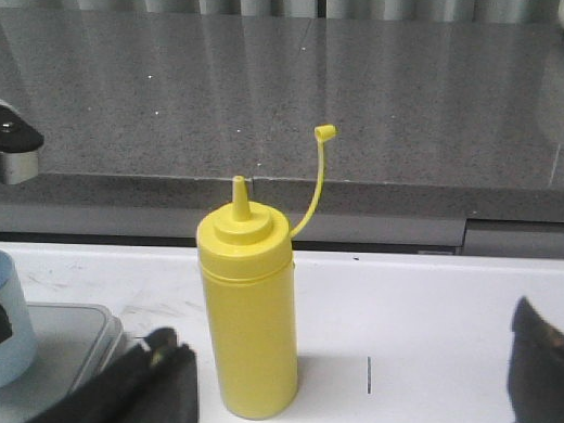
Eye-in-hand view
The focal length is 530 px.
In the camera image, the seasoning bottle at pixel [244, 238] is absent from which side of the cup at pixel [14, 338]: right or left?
Left.

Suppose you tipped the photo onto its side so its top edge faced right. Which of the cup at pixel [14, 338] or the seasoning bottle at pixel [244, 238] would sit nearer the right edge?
The seasoning bottle.

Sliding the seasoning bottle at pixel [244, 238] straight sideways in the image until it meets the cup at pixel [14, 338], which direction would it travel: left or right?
Left.

